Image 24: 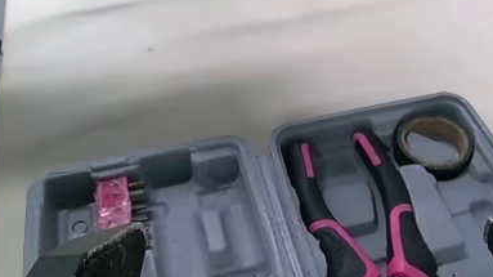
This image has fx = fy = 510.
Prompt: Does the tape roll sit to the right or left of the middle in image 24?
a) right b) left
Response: a

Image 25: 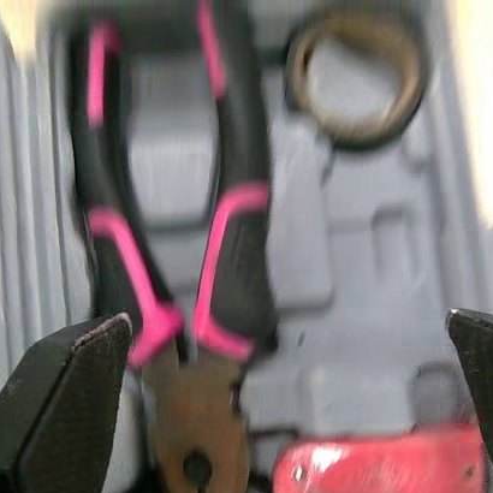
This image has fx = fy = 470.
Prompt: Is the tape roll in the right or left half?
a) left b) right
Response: b

